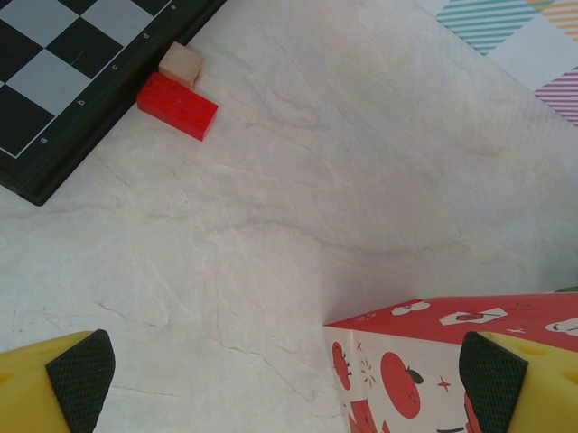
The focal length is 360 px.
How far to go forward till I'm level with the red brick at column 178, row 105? 25.5 cm
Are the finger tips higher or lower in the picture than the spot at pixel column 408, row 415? higher
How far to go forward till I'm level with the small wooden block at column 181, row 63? 26.9 cm
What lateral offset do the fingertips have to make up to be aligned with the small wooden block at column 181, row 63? left: 8.9 cm
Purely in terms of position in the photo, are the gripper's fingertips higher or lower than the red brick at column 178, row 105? lower
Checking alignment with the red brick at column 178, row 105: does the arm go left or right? left
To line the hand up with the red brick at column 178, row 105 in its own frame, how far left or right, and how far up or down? left: 9.3 cm; up: 2.4 cm
